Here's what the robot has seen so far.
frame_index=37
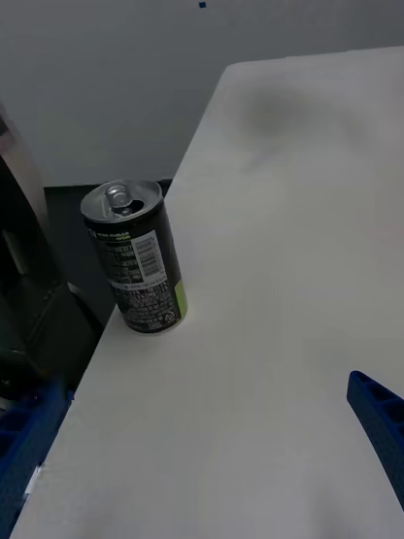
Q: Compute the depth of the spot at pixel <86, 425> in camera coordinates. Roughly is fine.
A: ~0.2 m
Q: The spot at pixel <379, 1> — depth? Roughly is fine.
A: ~1.3 m
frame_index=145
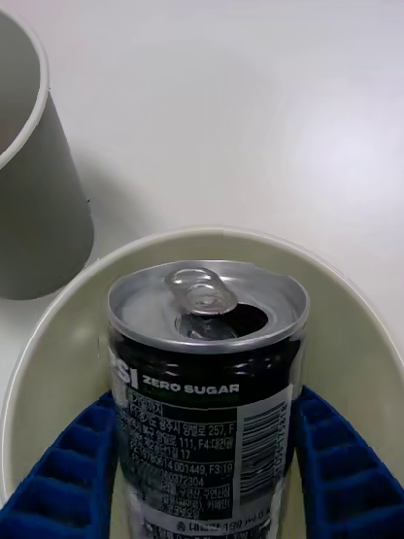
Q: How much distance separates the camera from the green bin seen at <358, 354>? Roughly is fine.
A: ~0.2 m
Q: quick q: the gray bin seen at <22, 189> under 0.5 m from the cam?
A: yes
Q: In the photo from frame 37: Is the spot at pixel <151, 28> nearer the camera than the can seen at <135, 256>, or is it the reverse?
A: the can seen at <135, 256>
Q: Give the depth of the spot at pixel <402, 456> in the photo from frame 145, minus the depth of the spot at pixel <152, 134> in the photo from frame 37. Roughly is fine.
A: -1.4 m
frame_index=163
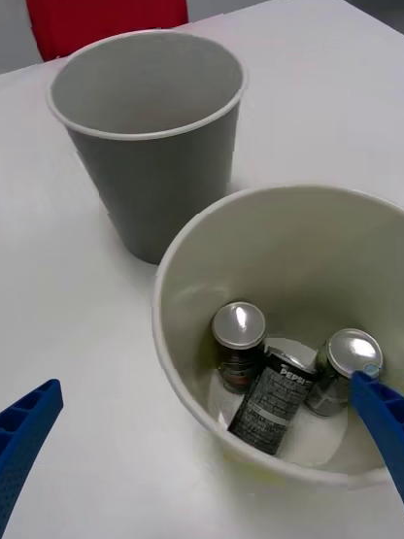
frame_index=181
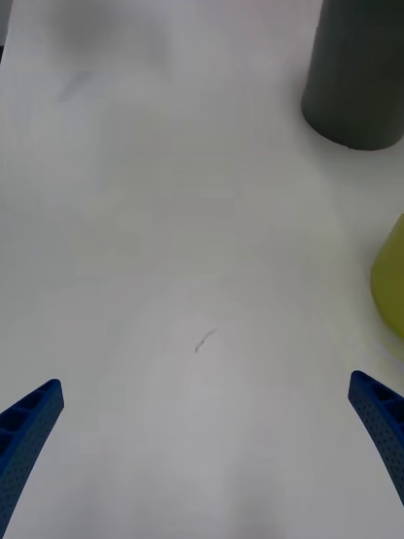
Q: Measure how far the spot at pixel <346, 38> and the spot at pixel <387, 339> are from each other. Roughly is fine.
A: ~0.3 m
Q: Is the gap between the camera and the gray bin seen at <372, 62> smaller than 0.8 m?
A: yes
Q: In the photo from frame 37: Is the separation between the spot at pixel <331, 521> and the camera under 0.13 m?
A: no
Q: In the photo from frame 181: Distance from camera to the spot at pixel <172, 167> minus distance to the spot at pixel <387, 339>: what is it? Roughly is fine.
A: ~0.1 m
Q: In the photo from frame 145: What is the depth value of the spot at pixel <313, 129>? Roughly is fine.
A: ~0.5 m
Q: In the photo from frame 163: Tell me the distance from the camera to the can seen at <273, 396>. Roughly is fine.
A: ~0.3 m
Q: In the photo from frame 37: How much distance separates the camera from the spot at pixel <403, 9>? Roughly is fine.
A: ~1.3 m
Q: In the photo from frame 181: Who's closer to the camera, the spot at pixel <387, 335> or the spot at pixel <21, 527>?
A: the spot at pixel <21, 527>
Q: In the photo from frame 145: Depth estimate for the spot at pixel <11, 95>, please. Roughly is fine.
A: ~0.4 m
